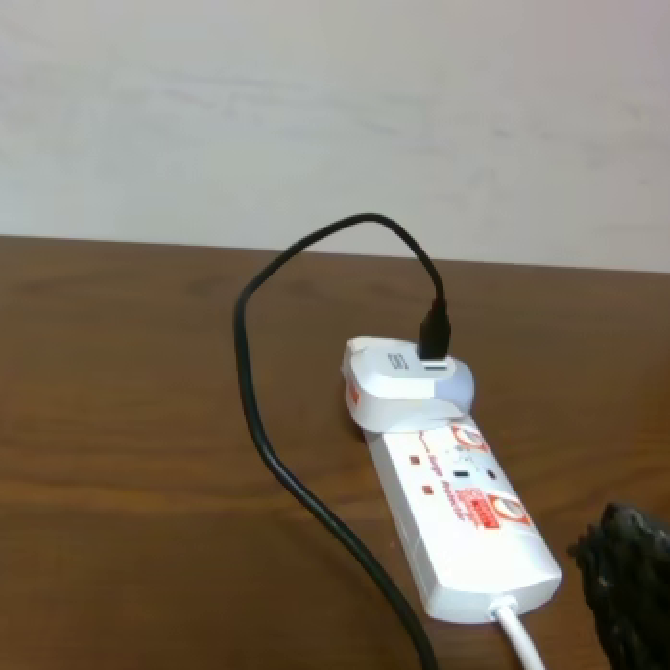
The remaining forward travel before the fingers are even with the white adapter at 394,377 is 0.234 m.
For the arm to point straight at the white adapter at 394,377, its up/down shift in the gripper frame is 0.089 m down.
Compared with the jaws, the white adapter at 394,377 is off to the right.
